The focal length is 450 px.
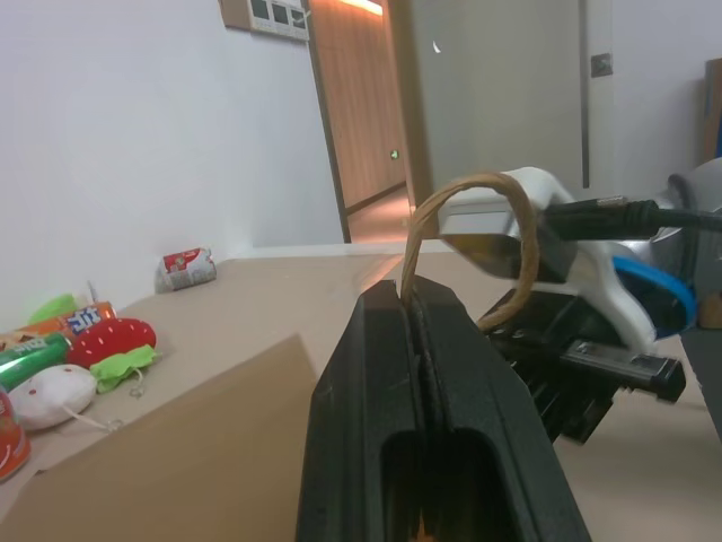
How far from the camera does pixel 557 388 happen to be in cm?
17.0

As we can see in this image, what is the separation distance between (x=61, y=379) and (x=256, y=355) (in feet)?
0.61

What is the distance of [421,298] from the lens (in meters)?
0.08

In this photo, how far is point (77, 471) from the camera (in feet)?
1.13

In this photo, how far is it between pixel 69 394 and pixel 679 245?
1.608 feet

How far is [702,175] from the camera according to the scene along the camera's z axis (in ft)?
0.73

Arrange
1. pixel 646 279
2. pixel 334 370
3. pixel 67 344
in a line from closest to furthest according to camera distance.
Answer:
pixel 334 370 → pixel 646 279 → pixel 67 344

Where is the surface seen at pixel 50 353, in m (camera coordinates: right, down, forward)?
(-0.346, 0.093, 0.487)

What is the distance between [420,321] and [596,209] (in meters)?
0.10

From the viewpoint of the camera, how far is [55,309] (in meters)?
0.59

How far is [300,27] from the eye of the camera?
1.21 m

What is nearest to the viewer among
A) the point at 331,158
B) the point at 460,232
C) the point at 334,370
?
the point at 334,370

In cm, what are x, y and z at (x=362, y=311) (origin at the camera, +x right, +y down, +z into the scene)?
(0.0, 0.7, 8.0)

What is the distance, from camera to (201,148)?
890 mm

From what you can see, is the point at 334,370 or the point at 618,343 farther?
the point at 618,343

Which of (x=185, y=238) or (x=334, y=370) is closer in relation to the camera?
(x=334, y=370)

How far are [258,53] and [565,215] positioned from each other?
1.07m

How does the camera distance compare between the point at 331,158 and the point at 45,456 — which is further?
the point at 331,158

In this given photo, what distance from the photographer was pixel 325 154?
4.284 ft

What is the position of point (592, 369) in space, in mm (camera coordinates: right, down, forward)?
(87, 37, 166)

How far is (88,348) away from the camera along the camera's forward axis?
48.0cm

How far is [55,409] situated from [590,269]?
453 mm

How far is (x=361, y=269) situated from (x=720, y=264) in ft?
1.83
